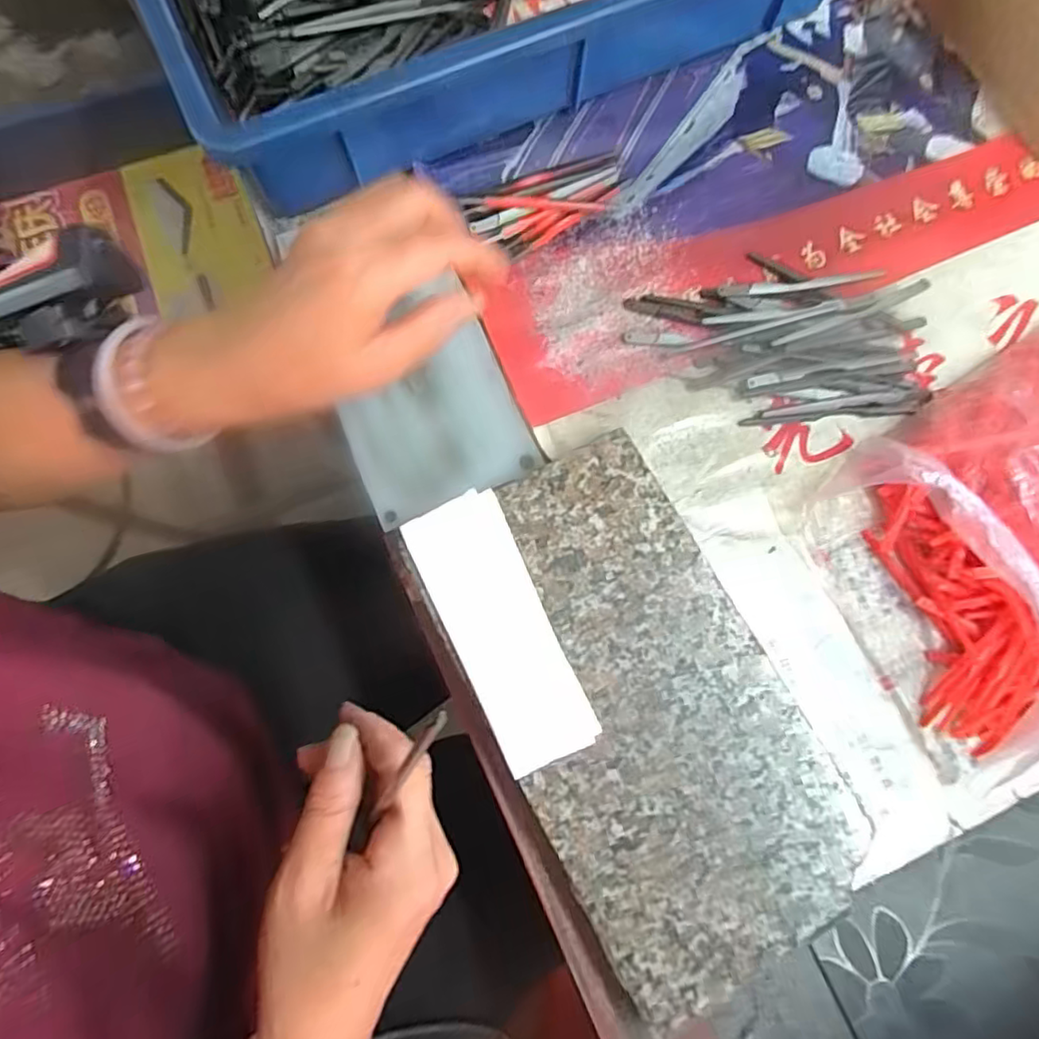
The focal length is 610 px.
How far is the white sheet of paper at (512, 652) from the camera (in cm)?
29.4
